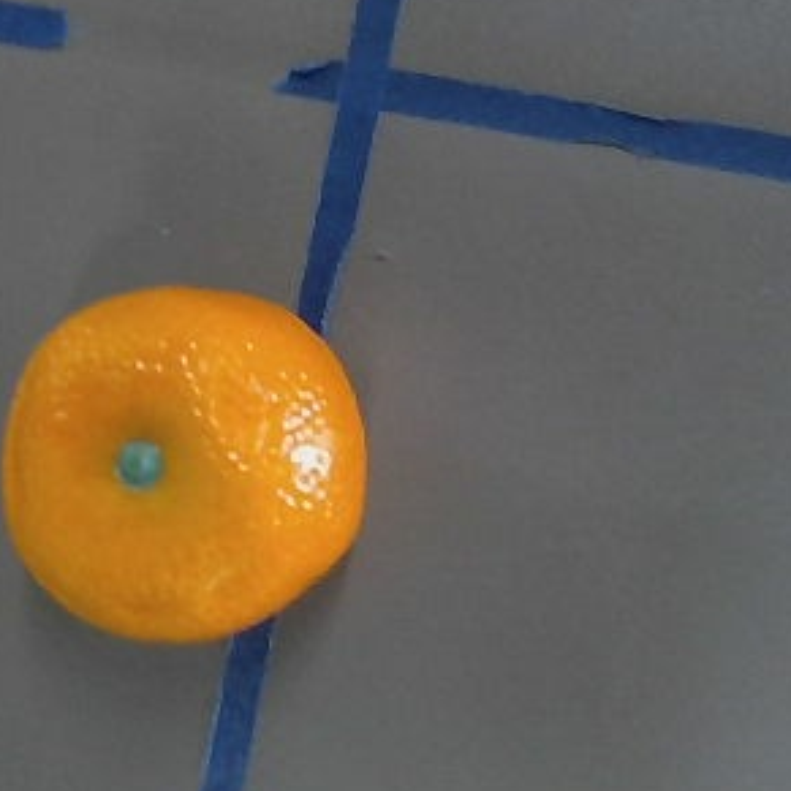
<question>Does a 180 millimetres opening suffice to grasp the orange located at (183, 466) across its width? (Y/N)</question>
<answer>Y</answer>
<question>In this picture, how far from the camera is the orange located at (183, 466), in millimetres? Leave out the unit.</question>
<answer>236</answer>
